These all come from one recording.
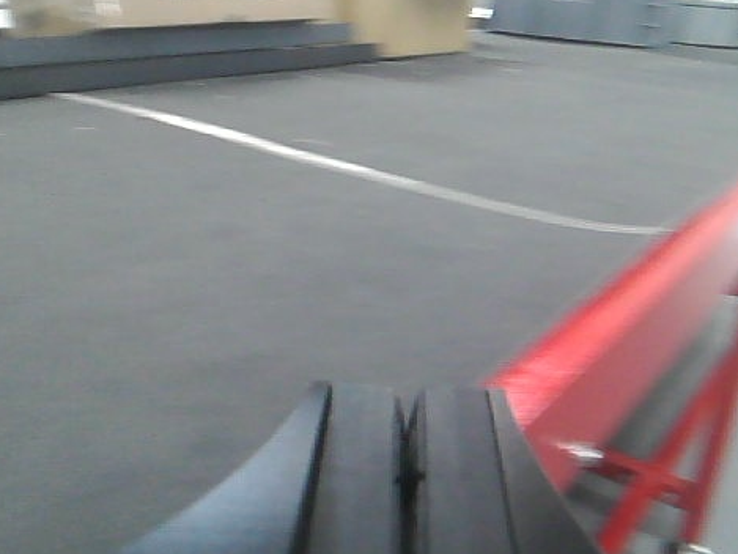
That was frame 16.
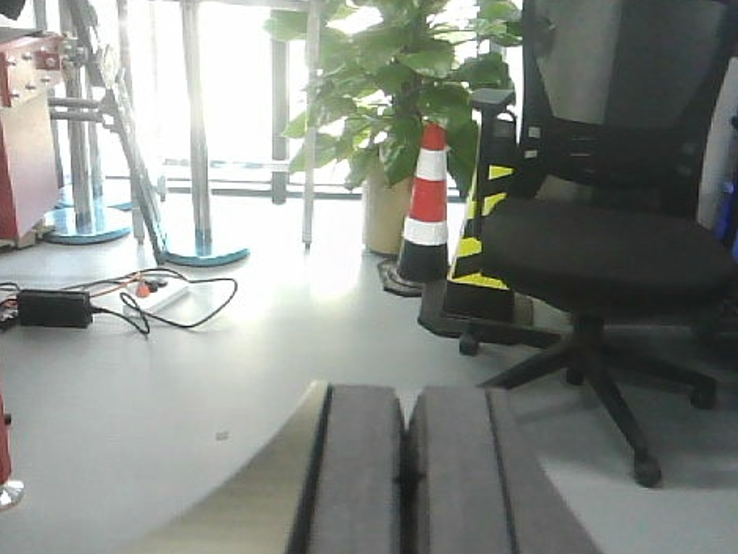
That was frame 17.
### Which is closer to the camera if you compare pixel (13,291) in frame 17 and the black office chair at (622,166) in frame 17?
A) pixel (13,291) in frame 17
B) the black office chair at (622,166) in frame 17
B

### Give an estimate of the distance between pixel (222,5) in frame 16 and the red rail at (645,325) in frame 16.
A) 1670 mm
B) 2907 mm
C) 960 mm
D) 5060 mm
C

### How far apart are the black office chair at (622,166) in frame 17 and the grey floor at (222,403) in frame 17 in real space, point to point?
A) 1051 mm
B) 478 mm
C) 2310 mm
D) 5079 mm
A

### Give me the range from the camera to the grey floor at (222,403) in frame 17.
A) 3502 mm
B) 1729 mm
B

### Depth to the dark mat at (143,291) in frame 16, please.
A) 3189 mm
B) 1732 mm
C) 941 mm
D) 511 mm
D

